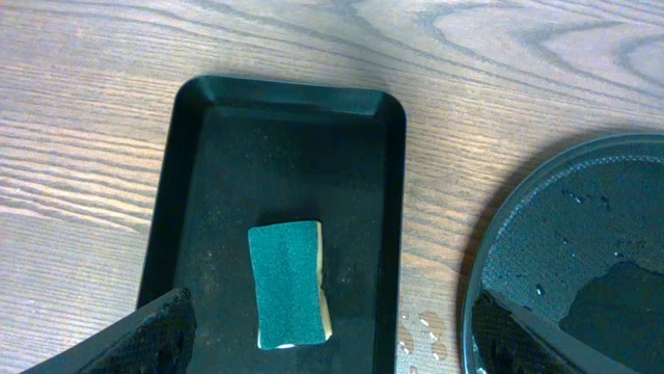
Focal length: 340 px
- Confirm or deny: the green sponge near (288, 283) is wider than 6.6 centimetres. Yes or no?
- no
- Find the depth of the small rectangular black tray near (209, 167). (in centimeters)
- 29.9 centimetres
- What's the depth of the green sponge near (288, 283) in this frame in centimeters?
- 24.7 centimetres
